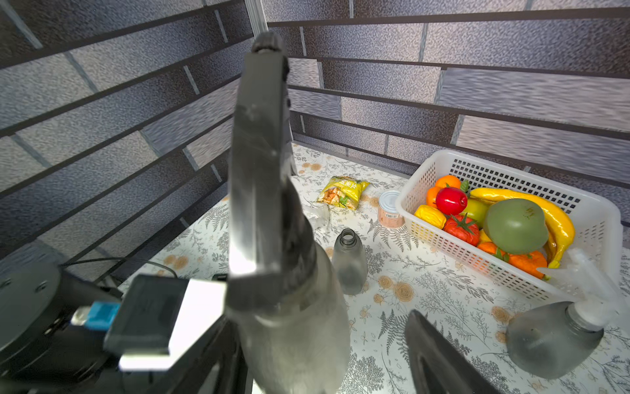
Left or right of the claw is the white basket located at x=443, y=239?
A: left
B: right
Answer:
B: right
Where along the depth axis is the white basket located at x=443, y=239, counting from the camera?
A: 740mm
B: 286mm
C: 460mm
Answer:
C: 460mm
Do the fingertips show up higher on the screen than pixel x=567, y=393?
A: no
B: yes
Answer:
B: yes
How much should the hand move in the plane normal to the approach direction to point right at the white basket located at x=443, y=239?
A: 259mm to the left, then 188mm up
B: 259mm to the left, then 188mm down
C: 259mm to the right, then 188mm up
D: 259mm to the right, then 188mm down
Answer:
D: 259mm to the right, then 188mm down
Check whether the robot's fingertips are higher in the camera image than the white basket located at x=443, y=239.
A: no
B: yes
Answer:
A: no
